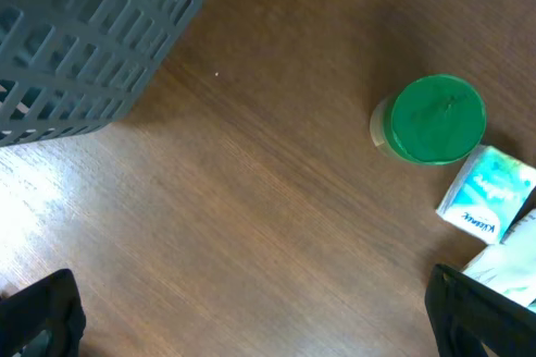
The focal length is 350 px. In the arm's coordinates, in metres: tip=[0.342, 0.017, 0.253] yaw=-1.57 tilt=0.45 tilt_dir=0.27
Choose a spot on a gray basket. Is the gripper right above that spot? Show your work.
Gray basket: pixel (40, 40)
Going straight down, the gripper lands at: (288, 190)
Error right in the picture ~ -0.125 m
Error up in the picture ~ 0.095 m
Picture right, in the arm's axes = (cos(yaw), sin(yaw)) = (cos(-1.57), sin(-1.57)) = (0.001, -1.000)
Picture up, in the arm's axes = (-sin(yaw), cos(yaw)) = (1.000, 0.001)
Move = error right * picture right + error up * picture up = -0.125 * (0.001, -1.000) + 0.095 * (1.000, 0.001) = (0.095, 0.125) m
New position = tip + move = (0.342, 0.017) + (0.095, 0.125) = (0.437, 0.142) m
Distance to move = sqrt(0.095**2 + 0.125**2) = 0.157 m
Lined up (within 0.02 m)? 0.157 >= 0.02, so no
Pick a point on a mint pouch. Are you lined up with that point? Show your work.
Mint pouch: pixel (495, 183)
Going straight down, the gripper lands at: (288, 190)
Error right in the picture ~ 0.178 m
Error up in the picture ~ 0.014 m
Picture right, in the arm's axes = (cos(yaw), sin(yaw)) = (cos(-1.57), sin(-1.57)) = (0.001, -1.000)
Picture up, in the arm's axes = (-sin(yaw), cos(yaw)) = (1.000, 0.001)
Move = error right * picture right + error up * picture up = 0.178 * (0.001, -1.000) + 0.014 * (1.000, 0.001) = (0.014, -0.178) m
New position = tip + move = (0.342, 0.017) + (0.014, -0.178) = (0.356, -0.161) m
Distance to move = sqrt(0.014**2 + (-0.178)**2) = 0.179 m
Lined up (within 0.02 m)? 0.179 >= 0.02, so no
